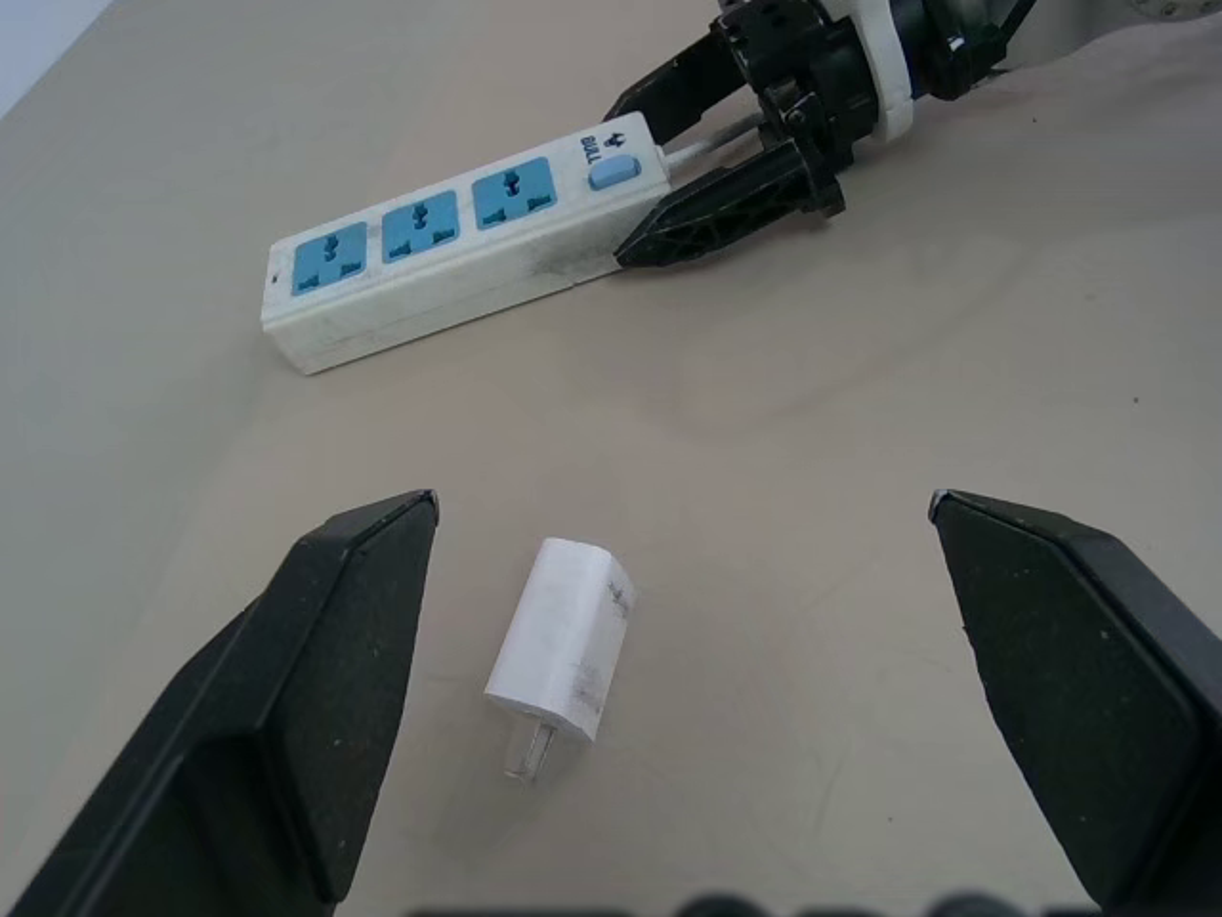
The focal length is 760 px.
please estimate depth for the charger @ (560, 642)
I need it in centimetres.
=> 18.9 cm
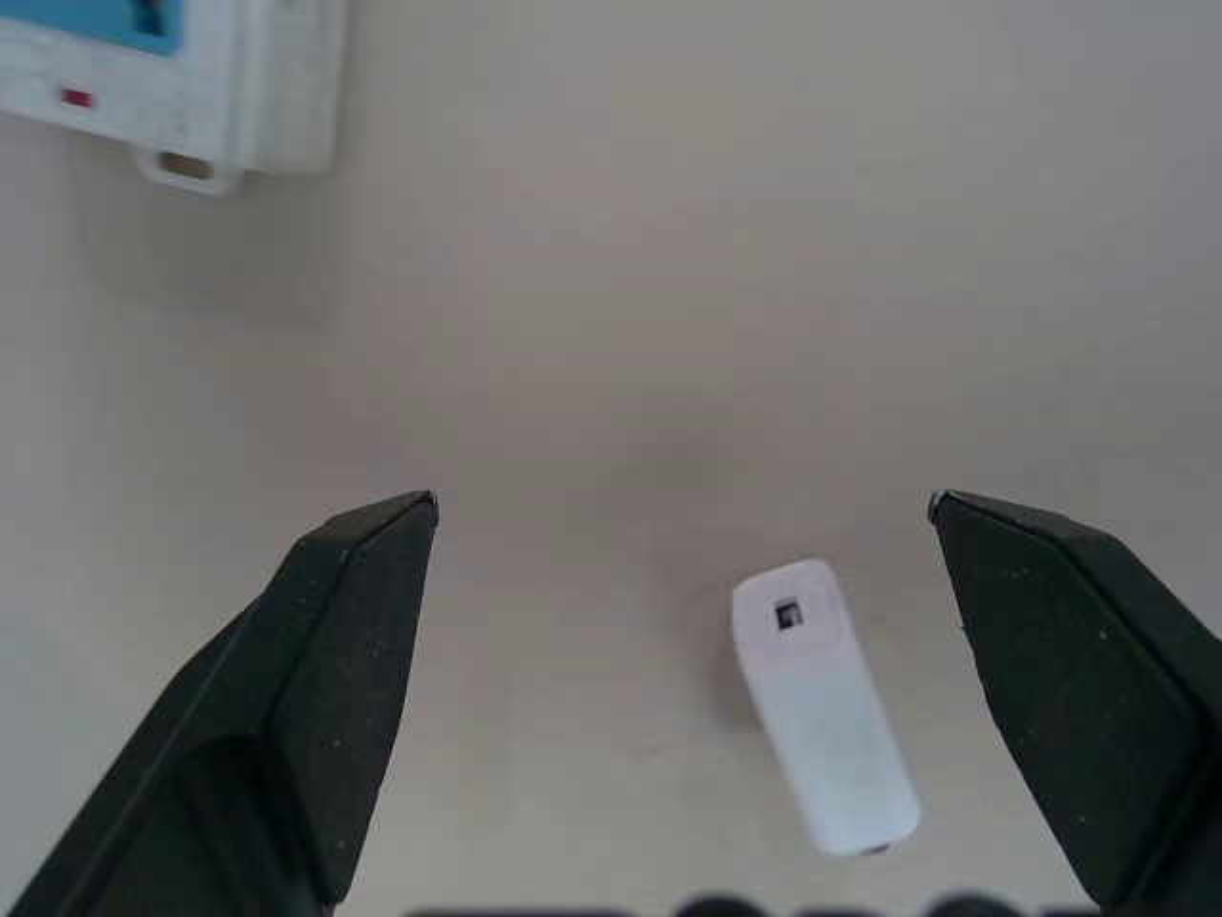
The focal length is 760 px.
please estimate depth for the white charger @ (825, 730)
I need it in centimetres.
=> 15.0 cm
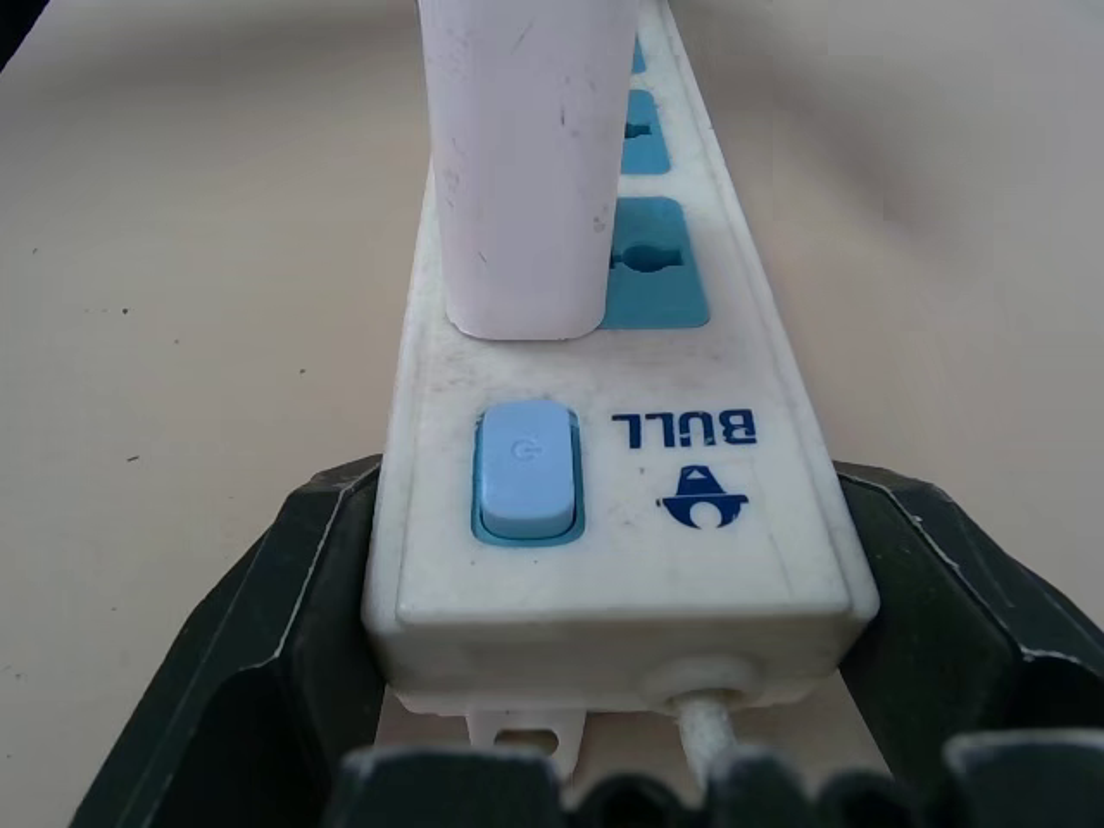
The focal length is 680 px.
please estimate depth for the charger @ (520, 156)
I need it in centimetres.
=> 7.5 cm
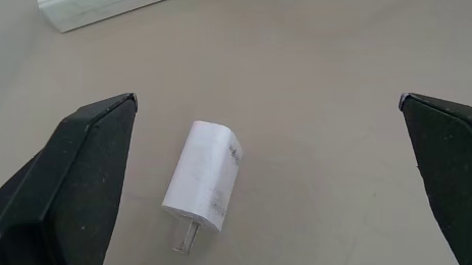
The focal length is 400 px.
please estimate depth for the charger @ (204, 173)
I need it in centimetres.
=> 18.8 cm
